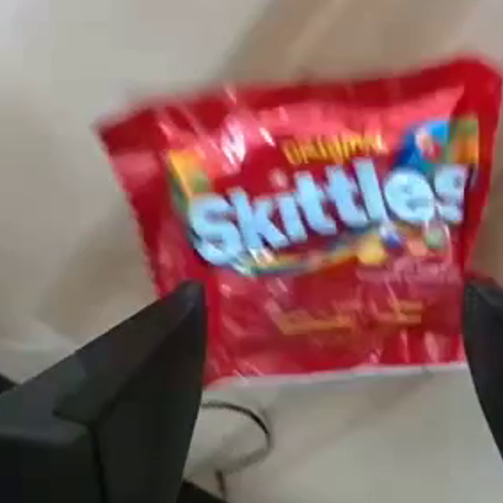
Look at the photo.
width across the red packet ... 3 inches.
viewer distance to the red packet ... 4 inches.
